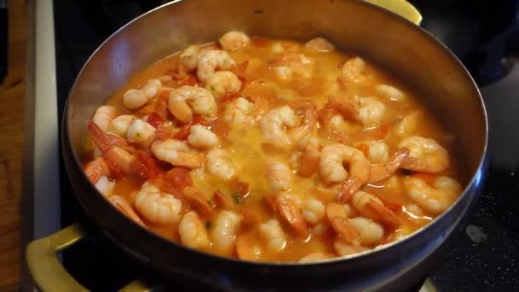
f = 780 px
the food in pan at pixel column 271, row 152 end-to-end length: 0.269 metres
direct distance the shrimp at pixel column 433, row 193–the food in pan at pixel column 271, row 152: 0.120 metres
